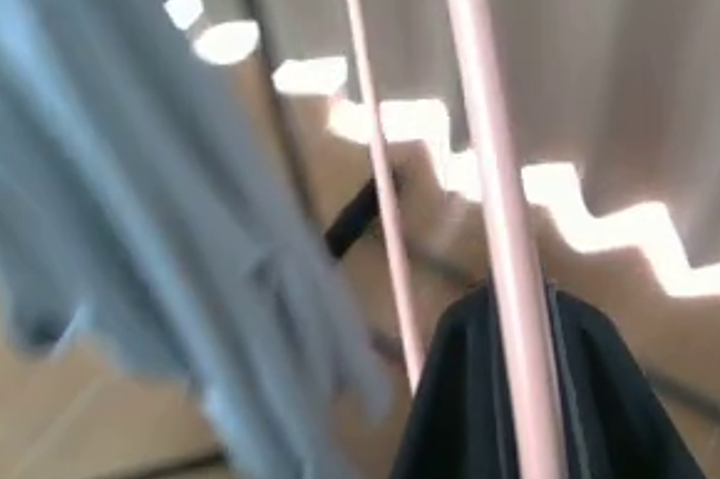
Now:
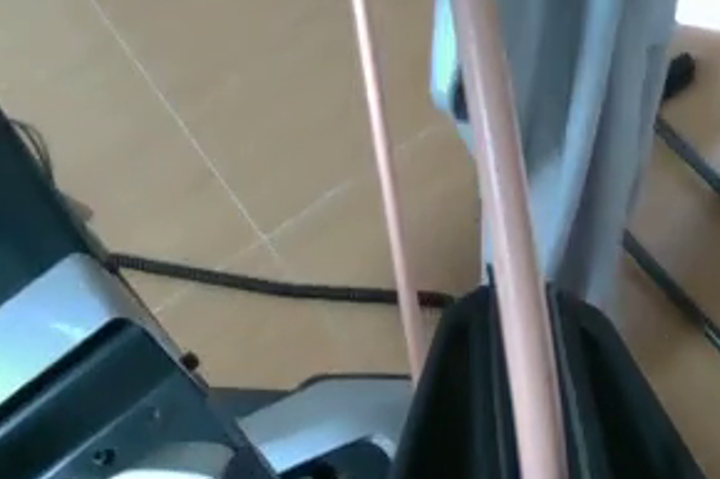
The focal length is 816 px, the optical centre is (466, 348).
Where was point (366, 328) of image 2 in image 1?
out of view
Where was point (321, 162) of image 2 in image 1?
[69, 362]
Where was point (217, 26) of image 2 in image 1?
out of view
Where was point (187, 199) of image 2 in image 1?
out of view
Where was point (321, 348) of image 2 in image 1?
out of view
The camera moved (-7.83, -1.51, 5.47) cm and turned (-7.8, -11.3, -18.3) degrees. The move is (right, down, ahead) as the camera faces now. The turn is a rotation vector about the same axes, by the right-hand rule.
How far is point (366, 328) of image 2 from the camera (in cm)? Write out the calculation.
In image 1: out of view, so can't triangulate
Depth by eye ≈ 108.0 cm
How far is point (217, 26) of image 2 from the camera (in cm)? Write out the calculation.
In image 1: out of view, so can't triangulate
Depth by eye ≈ 125.9 cm
